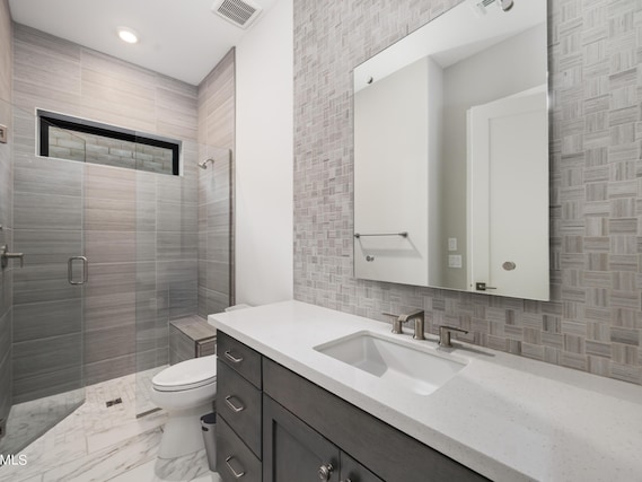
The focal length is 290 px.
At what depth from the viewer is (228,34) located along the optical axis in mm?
2215

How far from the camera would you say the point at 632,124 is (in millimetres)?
796

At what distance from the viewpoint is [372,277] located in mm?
1363

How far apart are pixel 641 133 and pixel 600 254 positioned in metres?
0.32

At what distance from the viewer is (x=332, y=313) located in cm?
149

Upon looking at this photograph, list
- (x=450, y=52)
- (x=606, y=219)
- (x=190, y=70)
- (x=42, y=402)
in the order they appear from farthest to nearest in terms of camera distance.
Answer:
1. (x=190, y=70)
2. (x=42, y=402)
3. (x=450, y=52)
4. (x=606, y=219)

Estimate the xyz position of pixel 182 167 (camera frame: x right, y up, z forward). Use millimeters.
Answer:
(-1129, 593, 2303)

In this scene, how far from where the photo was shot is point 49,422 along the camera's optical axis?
1.77 m

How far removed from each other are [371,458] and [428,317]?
0.62 meters

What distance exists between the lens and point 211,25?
2.11m

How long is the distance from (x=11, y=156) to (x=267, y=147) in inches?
63.4

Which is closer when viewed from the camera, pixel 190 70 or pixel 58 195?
pixel 58 195

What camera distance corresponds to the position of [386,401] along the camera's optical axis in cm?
67

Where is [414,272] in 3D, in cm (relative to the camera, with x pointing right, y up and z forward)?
(38, -13, 122)

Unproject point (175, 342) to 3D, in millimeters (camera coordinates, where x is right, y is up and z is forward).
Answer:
(-1103, -764, 2144)

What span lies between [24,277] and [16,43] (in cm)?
170

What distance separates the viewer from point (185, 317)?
2244 millimetres

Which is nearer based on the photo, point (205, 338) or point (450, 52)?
point (450, 52)

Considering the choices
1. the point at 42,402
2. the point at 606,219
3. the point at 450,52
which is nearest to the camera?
the point at 606,219

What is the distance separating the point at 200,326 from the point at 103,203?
131cm

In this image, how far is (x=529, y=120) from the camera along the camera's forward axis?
0.94 m

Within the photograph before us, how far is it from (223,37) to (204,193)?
122 cm

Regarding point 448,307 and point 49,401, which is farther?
point 49,401
